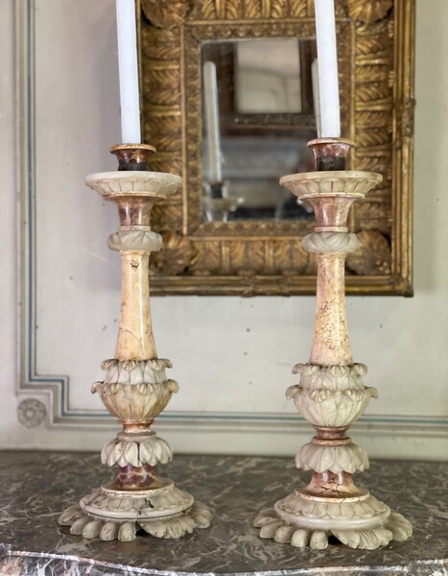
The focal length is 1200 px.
Guess how far the spot at pixel (418, 14) is from the lens.
a) 5.4 feet
b) 8.4 feet
Answer:
a)
Guess how far the alabaster candlestick at (332, 381) is from the lens.
a) 4.3 feet
b) 2.6 feet
c) 1.5 feet
Answer:
a)
Guess how far the mirror glass is from the lens.
a) 11.6 feet
b) 8.0 feet
c) 17.0 feet
d) 5.4 feet
Answer:
d)
